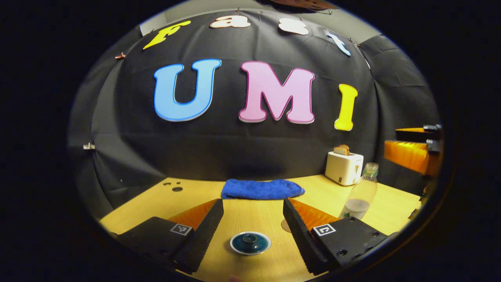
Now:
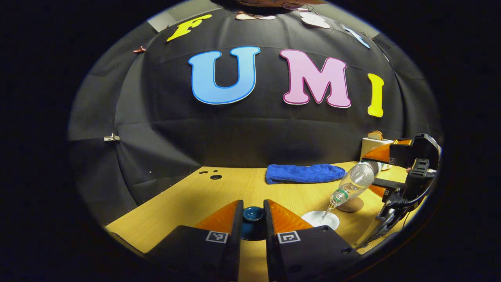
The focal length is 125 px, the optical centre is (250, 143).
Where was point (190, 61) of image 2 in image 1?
[155, 74]
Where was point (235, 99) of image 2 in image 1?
[191, 116]
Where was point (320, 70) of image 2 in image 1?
[282, 83]
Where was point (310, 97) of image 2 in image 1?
[268, 113]
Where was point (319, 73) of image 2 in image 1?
[281, 87]
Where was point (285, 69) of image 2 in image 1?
[243, 84]
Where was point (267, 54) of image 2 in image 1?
[228, 67]
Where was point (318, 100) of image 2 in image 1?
[277, 116]
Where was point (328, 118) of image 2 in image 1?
[288, 134]
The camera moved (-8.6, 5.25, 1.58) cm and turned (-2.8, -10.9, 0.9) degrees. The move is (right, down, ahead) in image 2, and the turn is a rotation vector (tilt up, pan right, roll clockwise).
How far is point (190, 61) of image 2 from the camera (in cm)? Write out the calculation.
Same point in image 1: (155, 74)
Lens distortion: too large to triangulate
Depth ≈ 40.1 cm
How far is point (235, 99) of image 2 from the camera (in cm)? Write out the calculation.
Same point in image 1: (191, 116)
Lens distortion: too large to triangulate
Depth ≈ 45.3 cm
